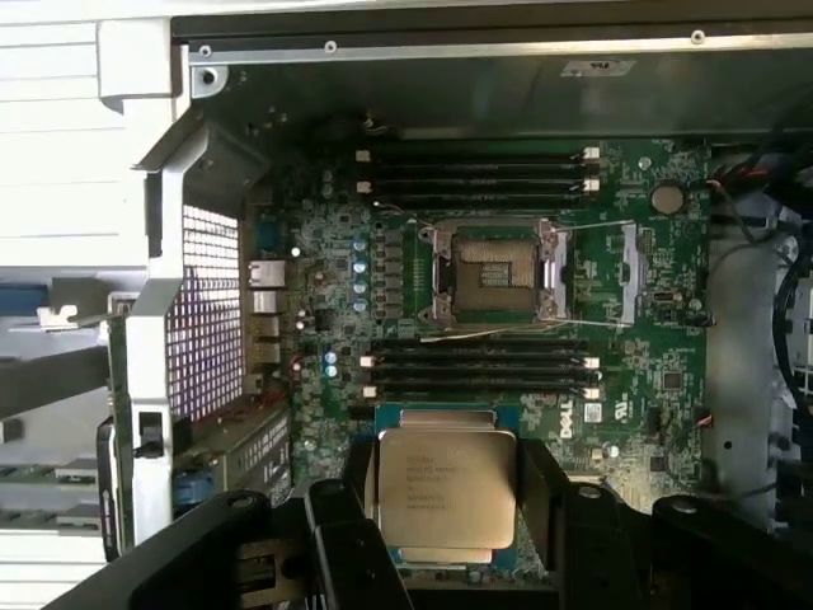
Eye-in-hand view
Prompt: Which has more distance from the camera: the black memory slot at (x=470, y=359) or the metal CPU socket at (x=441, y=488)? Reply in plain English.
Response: The farther one is the black memory slot.

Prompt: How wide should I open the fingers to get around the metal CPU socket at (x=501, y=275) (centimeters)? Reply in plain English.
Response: Best guess: 5.5 centimeters.

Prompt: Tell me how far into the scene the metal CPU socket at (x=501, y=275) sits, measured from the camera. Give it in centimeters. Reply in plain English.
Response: Approximately 34.4 centimeters.

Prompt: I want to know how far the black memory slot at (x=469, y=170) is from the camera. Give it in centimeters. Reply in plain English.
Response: Close to 34.0 centimeters.

